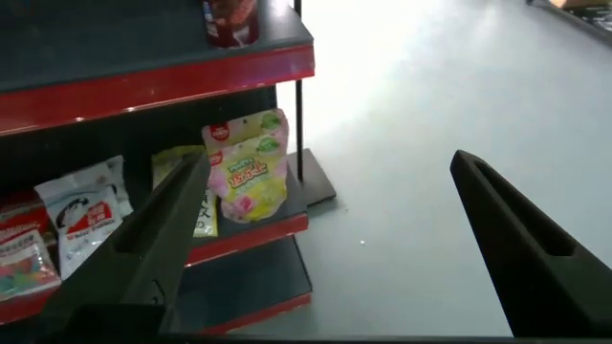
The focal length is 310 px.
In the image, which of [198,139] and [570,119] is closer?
[198,139]

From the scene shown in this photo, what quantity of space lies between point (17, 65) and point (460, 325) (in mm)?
1457

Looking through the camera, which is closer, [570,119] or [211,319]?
[211,319]

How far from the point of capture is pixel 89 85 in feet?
1.100

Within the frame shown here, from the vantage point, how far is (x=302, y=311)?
1.177 meters

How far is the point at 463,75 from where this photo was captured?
218.1 centimetres

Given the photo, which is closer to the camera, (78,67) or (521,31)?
(78,67)

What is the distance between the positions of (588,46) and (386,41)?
1685mm

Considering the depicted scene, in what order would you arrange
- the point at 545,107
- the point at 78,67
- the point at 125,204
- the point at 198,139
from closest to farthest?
the point at 78,67 < the point at 125,204 < the point at 198,139 < the point at 545,107

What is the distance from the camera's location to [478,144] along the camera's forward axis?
1.835 meters

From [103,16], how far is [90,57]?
11.4 cm

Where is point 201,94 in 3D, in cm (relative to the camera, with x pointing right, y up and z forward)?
(-12.2, 9.5, 37.4)

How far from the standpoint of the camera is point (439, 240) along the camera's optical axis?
144.4cm

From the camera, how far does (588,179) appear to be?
5.698ft

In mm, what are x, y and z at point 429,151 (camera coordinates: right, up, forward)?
(719, 123, 1763)

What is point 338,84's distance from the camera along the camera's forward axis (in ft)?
6.694

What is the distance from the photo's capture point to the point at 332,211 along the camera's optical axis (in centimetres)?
148.8

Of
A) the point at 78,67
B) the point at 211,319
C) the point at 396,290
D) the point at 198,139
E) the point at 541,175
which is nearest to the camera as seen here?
the point at 78,67

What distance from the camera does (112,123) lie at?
0.730 metres

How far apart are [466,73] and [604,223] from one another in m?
1.213

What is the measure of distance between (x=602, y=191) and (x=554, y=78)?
0.988 m

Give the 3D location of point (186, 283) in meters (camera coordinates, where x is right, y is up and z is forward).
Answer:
(-0.381, -0.362, 1.026)

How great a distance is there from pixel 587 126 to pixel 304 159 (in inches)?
74.97
